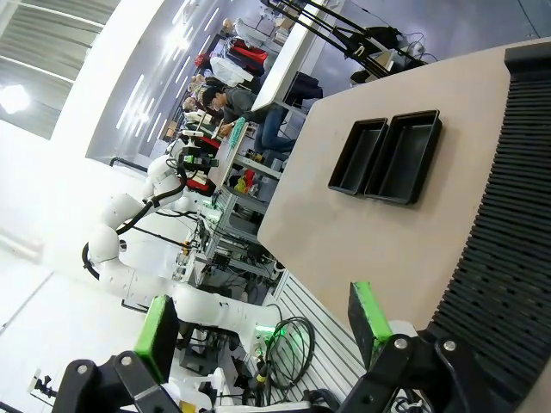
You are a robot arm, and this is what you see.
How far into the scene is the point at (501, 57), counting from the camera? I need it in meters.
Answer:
0.403
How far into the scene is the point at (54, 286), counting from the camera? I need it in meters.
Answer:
3.410
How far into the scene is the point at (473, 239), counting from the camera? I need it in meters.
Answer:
0.363
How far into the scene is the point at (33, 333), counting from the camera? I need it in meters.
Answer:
2.482
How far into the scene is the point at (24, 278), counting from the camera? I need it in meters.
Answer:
3.141
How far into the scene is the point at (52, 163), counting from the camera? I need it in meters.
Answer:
3.482
